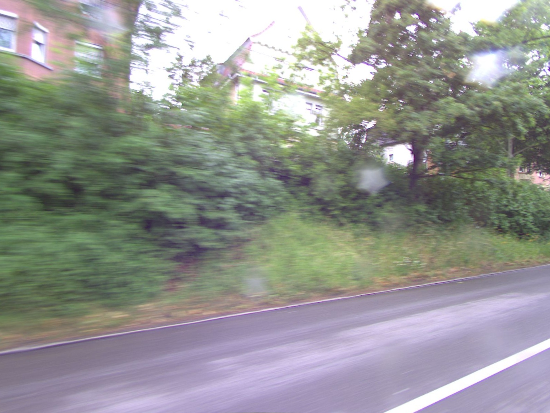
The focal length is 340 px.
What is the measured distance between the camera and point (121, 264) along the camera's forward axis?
528 cm

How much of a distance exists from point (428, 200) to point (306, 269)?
312 inches

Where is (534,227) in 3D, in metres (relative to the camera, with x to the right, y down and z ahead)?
(11.01, 0.86, 14.86)

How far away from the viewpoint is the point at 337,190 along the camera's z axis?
10613 millimetres

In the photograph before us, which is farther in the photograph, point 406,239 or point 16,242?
point 406,239

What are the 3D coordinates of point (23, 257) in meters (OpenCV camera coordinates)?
(-3.43, 0.67, 4.49)

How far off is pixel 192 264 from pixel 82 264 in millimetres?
2009

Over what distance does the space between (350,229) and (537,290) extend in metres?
4.45

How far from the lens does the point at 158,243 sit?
6.53 metres

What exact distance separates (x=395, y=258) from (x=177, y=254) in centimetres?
580

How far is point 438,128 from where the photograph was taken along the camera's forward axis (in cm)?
979

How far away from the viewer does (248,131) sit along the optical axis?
8889 mm

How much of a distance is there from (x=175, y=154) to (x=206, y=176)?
0.84m

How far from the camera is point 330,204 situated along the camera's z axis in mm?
10319

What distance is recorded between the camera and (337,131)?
10.6 m

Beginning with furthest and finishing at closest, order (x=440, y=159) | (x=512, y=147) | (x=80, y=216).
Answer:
(x=512, y=147) → (x=440, y=159) → (x=80, y=216)

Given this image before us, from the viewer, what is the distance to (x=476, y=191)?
1451 cm

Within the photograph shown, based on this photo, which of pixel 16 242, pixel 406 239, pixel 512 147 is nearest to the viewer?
pixel 16 242

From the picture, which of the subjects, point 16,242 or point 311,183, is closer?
point 16,242

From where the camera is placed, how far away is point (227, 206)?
22.9 ft

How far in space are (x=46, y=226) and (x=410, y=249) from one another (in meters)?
8.90

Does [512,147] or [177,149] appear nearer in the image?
[177,149]

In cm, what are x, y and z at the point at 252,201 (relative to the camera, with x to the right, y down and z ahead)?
(-60, -12, 879)
